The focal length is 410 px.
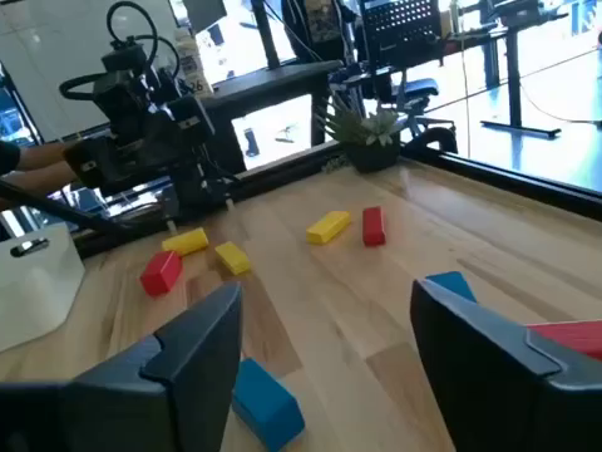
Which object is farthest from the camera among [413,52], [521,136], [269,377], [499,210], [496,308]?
[521,136]

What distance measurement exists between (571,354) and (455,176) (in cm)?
56.3

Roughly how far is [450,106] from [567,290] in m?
3.562

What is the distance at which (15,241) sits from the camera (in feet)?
2.011

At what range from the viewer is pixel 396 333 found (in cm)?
33.8

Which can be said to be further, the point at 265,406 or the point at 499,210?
the point at 499,210

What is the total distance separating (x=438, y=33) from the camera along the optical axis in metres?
2.429

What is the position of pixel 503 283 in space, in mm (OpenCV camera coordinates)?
(178, 50, 360)

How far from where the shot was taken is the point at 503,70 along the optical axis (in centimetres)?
353.6

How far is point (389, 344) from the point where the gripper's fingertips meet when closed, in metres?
0.242

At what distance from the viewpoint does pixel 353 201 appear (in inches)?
23.75

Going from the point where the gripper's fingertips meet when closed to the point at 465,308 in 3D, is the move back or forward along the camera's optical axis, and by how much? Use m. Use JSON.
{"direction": "back", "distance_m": 0.022}

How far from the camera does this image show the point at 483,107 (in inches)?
137.73

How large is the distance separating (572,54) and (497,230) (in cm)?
475.9

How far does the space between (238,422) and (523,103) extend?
3852 mm

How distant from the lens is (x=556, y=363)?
0.063 metres

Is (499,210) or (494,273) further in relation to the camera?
(499,210)

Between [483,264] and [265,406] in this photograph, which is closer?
[265,406]

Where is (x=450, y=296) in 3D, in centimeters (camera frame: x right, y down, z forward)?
(3.5, 1.6, 9.4)

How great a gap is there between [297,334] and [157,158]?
1.025ft

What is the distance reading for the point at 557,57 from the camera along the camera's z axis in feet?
12.509

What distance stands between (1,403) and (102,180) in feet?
1.804

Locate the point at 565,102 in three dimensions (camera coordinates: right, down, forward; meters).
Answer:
(2.133, -0.999, 3.306)

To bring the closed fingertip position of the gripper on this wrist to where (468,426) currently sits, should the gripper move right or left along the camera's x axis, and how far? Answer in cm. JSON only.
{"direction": "right", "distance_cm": 2.4}

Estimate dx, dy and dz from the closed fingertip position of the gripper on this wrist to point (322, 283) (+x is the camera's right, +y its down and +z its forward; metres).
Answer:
(0.015, 0.042, 0.323)

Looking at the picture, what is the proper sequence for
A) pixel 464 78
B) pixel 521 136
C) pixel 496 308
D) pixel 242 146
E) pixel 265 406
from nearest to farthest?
pixel 265 406 < pixel 496 308 < pixel 242 146 < pixel 521 136 < pixel 464 78

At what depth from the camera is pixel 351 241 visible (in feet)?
1.635
